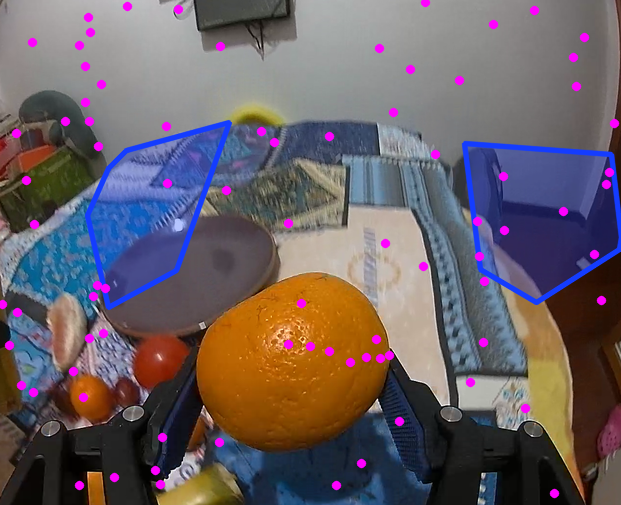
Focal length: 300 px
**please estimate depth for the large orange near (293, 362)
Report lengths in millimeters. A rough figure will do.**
~78 millimeters

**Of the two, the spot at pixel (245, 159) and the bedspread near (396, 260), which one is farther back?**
the spot at pixel (245, 159)

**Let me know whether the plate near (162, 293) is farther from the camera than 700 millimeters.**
no

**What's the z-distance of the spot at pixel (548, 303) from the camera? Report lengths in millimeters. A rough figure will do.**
~1006 millimeters

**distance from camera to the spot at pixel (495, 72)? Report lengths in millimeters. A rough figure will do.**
~1046 millimeters

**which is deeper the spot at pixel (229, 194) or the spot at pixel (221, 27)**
the spot at pixel (221, 27)

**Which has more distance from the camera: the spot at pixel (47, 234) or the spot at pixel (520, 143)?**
the spot at pixel (520, 143)

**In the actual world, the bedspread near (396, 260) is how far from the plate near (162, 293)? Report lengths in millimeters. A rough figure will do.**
~244 millimeters

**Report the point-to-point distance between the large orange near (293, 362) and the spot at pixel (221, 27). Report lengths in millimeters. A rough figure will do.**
~1389 millimeters

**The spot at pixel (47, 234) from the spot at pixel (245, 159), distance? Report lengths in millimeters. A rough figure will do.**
~393 millimeters

